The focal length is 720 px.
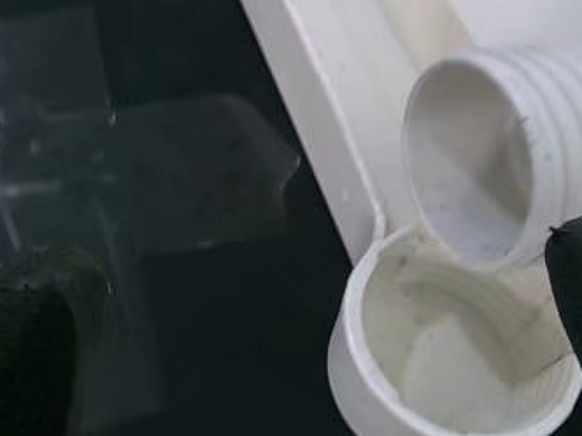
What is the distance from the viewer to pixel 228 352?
0.214 meters

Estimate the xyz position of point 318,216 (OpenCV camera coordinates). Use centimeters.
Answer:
(0.9, -0.1, 23.8)

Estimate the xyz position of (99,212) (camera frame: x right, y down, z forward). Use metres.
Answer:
(-0.061, -0.002, 0.227)

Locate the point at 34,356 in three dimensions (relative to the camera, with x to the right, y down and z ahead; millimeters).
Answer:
(-27, 15, 76)

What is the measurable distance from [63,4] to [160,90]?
2.28 inches

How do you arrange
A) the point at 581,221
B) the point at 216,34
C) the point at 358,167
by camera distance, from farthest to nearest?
the point at 216,34 → the point at 358,167 → the point at 581,221

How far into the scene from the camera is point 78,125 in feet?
0.799

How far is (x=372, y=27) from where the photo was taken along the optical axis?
0.275 m

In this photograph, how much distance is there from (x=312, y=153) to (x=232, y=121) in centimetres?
3.7

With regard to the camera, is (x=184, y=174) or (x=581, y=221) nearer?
(x=581, y=221)

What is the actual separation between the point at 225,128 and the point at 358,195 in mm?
63

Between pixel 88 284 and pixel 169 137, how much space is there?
157mm

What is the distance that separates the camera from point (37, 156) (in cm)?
23.4

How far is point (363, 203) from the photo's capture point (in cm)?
20.8

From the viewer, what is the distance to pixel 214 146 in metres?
0.246

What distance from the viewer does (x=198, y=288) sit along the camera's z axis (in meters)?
0.221

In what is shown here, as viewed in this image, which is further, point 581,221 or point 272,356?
point 272,356

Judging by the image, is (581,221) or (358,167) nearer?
(581,221)

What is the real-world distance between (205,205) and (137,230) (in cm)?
2.4

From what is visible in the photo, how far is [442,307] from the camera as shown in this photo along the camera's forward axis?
21.2 cm

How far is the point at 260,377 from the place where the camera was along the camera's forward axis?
212 millimetres

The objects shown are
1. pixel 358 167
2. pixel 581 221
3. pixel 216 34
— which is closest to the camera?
pixel 581 221

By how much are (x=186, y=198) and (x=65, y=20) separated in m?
0.094
